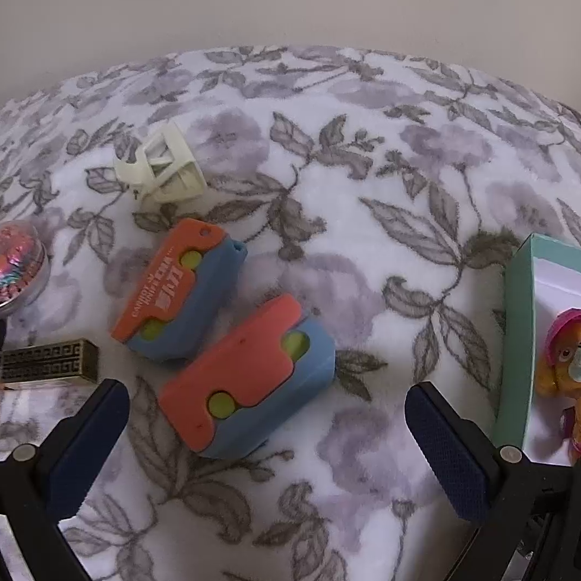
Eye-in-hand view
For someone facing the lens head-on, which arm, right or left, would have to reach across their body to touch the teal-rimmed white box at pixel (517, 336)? right
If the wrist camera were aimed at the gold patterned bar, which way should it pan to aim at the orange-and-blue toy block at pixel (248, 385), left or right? right
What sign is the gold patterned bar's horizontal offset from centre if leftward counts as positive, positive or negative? positive
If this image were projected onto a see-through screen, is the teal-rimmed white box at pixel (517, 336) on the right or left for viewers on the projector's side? right
